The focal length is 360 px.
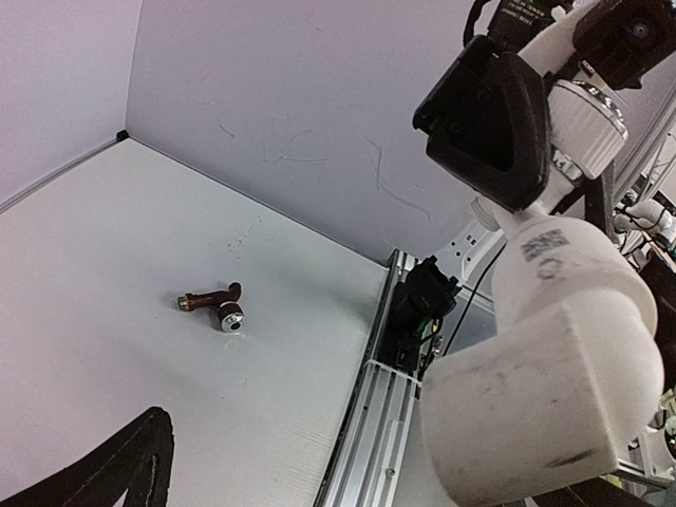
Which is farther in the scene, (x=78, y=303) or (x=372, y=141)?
(x=372, y=141)

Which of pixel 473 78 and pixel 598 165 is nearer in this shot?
pixel 598 165

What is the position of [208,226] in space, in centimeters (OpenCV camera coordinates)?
(-23.0, -4.0, 66.2)

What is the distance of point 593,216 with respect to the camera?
0.11 meters

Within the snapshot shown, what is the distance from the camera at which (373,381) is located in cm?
53.7

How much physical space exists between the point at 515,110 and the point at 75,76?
31.39 inches

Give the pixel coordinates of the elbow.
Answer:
[549, 370]

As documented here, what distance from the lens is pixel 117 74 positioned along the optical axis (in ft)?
2.21

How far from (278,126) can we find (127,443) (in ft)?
2.24

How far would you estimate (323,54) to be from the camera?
583 millimetres

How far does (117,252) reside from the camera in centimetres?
53.4

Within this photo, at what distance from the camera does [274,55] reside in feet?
2.00

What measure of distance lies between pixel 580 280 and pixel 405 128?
0.59 meters

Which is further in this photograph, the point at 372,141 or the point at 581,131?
the point at 372,141

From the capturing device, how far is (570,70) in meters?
0.14

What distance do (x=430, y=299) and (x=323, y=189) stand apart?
12.87 inches

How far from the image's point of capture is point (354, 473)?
41.4 centimetres

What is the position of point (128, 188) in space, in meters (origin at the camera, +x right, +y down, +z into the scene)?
(-0.410, -0.120, 0.652)
